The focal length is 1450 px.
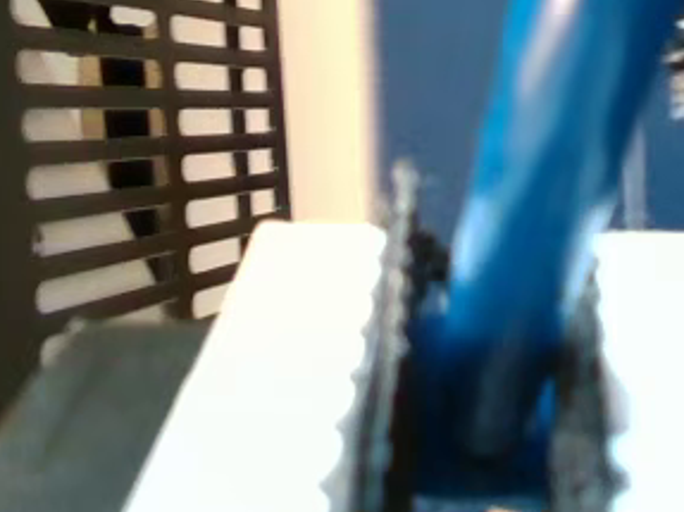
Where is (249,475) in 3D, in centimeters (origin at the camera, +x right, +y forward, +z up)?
(-0.5, 7.8, -1.2)

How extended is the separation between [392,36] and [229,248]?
0.386 metres

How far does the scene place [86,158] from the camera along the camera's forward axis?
0.406 meters

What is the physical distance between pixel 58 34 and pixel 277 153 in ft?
0.564

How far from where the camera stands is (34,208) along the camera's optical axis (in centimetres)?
37.8

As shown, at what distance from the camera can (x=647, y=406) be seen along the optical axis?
82 millimetres

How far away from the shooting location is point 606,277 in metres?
0.097

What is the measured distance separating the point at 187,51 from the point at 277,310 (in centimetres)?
38.5

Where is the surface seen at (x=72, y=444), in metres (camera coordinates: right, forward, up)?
(-0.015, 0.082, -0.010)

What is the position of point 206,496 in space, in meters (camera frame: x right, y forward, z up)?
(-0.007, 0.077, -0.012)

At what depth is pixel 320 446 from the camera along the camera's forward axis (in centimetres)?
8.0

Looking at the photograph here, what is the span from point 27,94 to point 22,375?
70 millimetres

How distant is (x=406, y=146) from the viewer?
0.402 ft

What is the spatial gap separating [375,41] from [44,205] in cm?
27.2

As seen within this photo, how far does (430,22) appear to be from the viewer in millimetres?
121

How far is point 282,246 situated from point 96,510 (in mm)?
32

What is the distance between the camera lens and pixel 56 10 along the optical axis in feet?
1.284

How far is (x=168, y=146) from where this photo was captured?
17.91 inches
